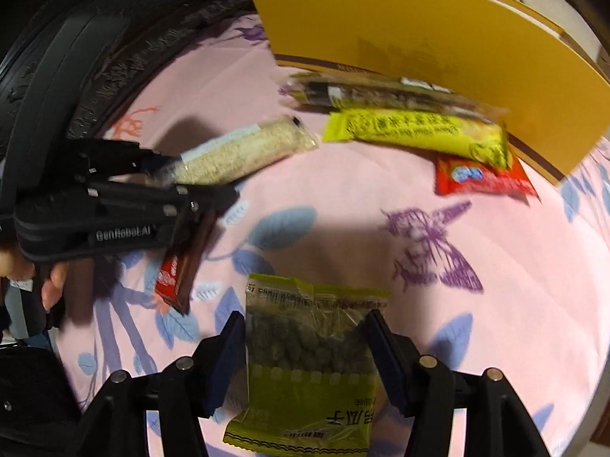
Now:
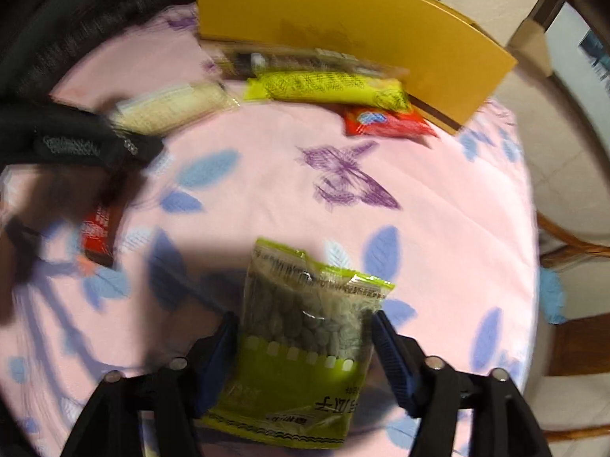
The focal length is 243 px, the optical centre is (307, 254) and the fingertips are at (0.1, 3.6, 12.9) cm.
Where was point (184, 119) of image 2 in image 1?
[256, 165]
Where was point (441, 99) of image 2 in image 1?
[545, 142]
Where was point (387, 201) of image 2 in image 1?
[469, 281]
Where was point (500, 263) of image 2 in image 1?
[571, 354]
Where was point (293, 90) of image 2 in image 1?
[376, 131]
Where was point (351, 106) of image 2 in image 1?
[444, 154]
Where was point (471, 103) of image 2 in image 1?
[578, 146]
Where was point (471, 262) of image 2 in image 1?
[540, 356]
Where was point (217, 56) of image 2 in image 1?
[289, 85]
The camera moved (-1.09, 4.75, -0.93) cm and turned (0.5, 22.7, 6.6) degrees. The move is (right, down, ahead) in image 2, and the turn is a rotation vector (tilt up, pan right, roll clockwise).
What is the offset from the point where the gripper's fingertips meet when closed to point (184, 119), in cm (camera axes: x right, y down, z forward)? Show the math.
Same point in image 1: (256, 165)
Lens distortion: too large to triangulate
Estimated depth ≈ 14.7 cm
Right of the camera ≈ -9.4 cm
Down from the camera ≈ -10.3 cm
From the fingertips = (right, down, depth) - fingertips = (-9.4, -10.3, 14.7) - (0.1, 3.6, 12.9) = (-9.5, -13.9, 1.8) cm
Between the fingers? no
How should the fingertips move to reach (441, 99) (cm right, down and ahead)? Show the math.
Same point in image 1: (545, 142)
Lens distortion: too large to triangulate
Estimated depth ≈ 17.5 cm
Right of the camera ≈ 13.1 cm
Down from the camera ≈ -15.1 cm
From the fingertips = (right, down, depth) - fingertips = (13.1, -15.1, 17.5) - (0.1, 3.6, 12.9) = (13.0, -18.7, 4.6) cm
Between the fingers? no
